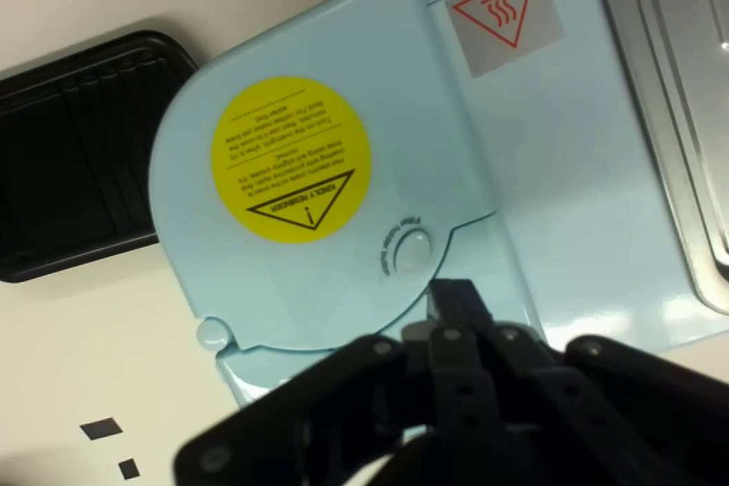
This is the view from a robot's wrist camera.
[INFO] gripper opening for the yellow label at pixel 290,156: 64 mm
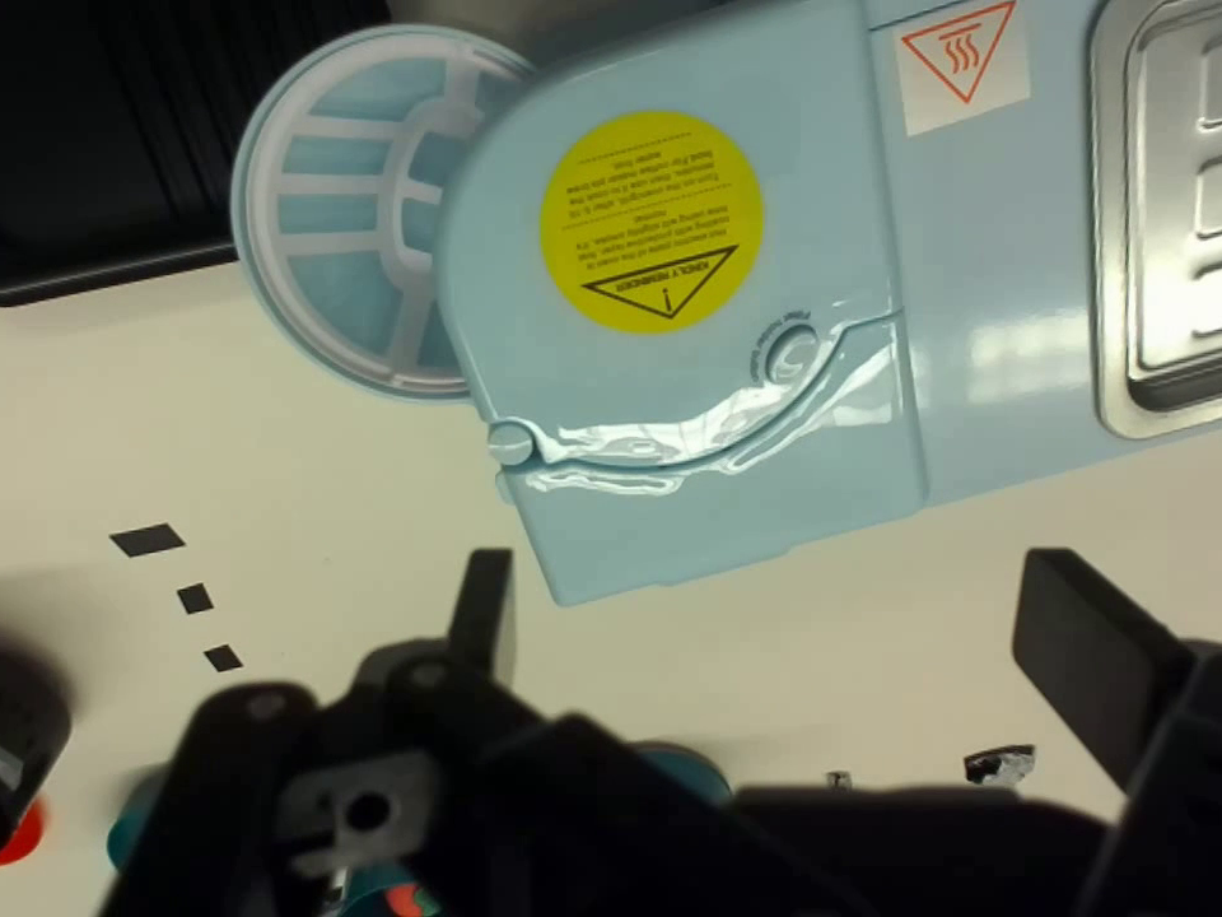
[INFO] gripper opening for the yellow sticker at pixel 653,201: 64 mm
